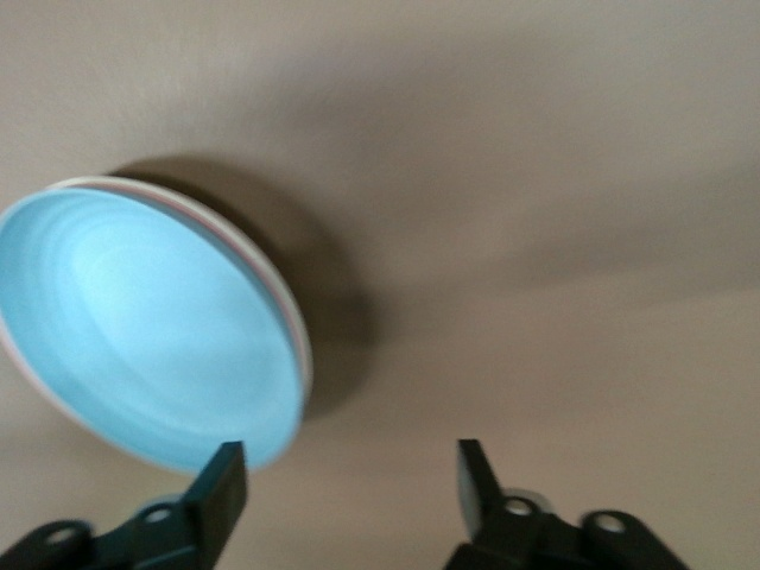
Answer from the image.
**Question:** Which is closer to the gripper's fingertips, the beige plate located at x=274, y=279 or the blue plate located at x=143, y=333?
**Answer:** The beige plate is the closer one.

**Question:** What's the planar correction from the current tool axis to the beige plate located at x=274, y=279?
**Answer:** The gripper should go 1.8 inches to the left and 2.1 inches up.

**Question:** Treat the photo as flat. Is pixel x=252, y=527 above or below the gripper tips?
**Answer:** In the photo, pixel x=252, y=527 is below the gripper tips.

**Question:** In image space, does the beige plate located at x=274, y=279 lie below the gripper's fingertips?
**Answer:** No.

